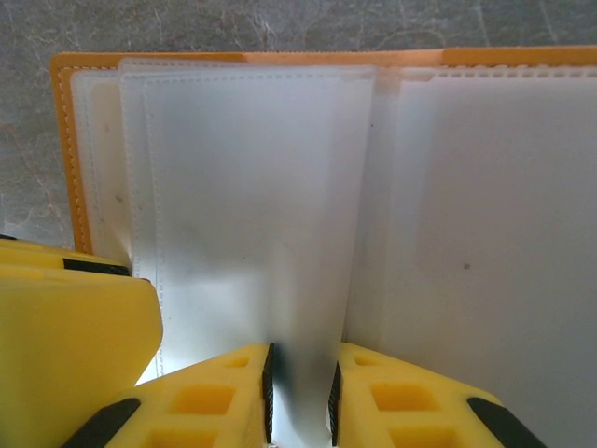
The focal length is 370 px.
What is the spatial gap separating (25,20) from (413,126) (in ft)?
0.398

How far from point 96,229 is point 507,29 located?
0.367ft

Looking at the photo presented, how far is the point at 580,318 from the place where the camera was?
0.071m

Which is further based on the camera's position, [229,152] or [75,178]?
[75,178]

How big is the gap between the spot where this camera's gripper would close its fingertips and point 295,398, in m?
0.011

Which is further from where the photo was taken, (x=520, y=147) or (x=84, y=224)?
(x=84, y=224)

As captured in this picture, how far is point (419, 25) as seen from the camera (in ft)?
0.236

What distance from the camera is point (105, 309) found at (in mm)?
65

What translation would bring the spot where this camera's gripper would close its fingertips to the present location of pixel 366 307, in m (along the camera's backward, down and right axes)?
(0.007, -0.015, 0.015)

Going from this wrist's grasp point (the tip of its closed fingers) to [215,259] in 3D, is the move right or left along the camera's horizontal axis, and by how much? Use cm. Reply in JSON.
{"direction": "left", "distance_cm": 2.2}

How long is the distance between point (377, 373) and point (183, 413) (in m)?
0.037

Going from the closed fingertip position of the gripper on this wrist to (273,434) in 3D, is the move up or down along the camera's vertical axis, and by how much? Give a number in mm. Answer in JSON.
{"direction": "down", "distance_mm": 22}

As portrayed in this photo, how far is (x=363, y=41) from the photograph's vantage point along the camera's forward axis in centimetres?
7.6

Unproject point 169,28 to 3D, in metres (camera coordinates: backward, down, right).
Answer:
(-0.093, -0.049, -0.034)

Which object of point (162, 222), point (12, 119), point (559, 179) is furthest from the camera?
point (12, 119)

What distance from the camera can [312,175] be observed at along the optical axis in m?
0.078

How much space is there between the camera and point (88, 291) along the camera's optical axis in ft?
0.202

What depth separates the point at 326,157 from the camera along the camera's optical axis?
77 millimetres

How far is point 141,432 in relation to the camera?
0.177 ft

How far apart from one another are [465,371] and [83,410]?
7.6 cm

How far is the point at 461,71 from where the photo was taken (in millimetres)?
68

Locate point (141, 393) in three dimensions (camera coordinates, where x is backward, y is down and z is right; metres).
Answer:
(-0.064, 0.031, -0.029)

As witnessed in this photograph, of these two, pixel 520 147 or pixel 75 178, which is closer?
pixel 520 147

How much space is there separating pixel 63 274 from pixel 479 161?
82mm

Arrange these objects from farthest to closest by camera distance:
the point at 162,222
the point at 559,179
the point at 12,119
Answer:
the point at 12,119
the point at 162,222
the point at 559,179

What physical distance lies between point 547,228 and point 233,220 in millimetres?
66

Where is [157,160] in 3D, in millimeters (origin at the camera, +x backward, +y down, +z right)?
(-90, -15, -36)
